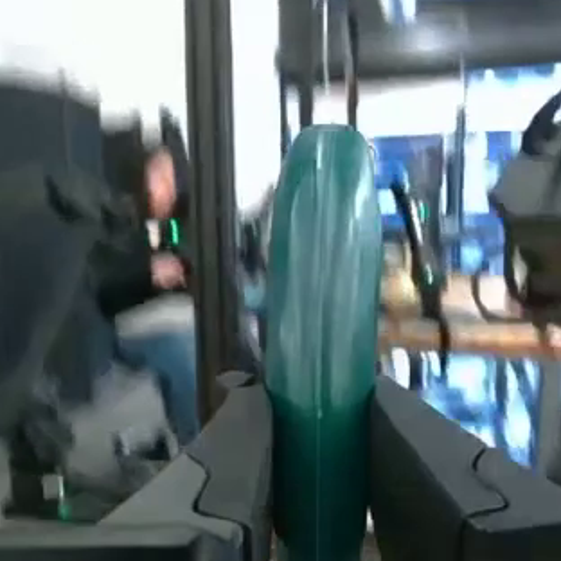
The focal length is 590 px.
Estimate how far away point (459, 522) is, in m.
0.061
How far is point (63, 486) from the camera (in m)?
0.700
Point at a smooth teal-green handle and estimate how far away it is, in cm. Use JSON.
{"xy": [322, 284], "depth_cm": 9.1}
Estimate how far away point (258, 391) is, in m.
0.097
